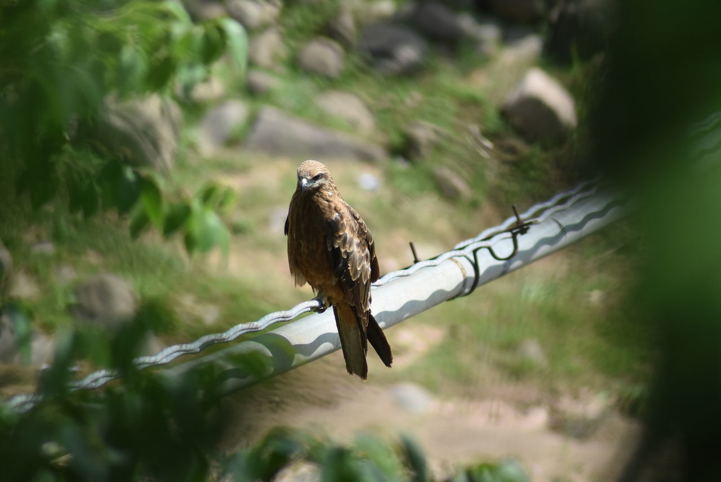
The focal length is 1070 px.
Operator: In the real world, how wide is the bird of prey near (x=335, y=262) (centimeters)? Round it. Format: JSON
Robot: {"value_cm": 19}
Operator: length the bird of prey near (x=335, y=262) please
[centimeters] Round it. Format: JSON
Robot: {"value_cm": 51}
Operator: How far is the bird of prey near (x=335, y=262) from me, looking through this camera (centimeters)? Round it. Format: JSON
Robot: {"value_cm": 241}
